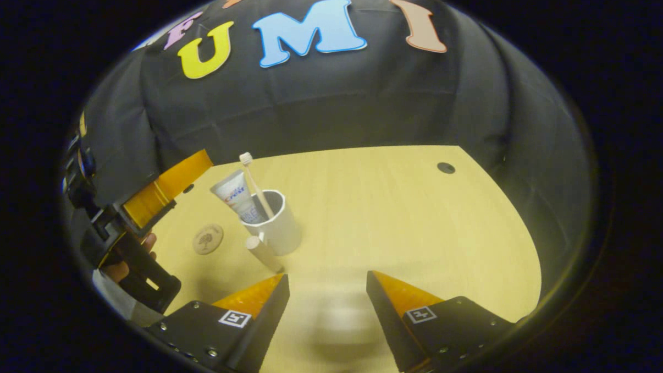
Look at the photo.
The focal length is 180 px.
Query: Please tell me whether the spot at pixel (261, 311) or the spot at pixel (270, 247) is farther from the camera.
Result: spot at pixel (270, 247)
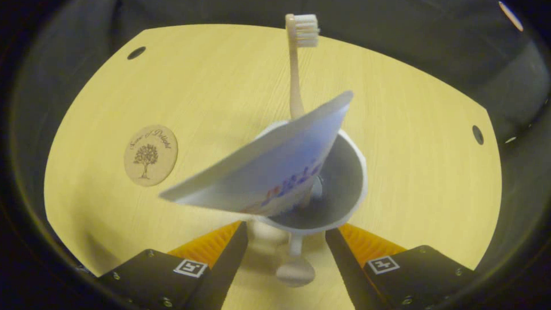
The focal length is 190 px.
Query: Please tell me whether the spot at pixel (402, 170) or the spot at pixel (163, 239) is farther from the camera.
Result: spot at pixel (402, 170)
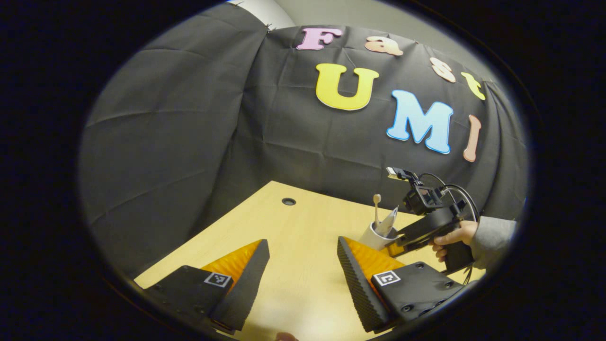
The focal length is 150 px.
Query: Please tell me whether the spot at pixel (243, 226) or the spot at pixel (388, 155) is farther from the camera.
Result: spot at pixel (388, 155)
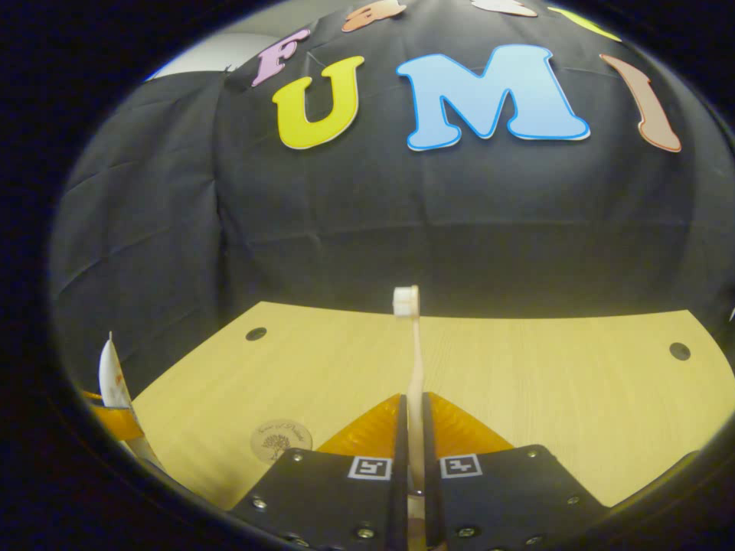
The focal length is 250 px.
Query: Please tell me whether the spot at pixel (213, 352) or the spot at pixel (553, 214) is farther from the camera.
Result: spot at pixel (213, 352)
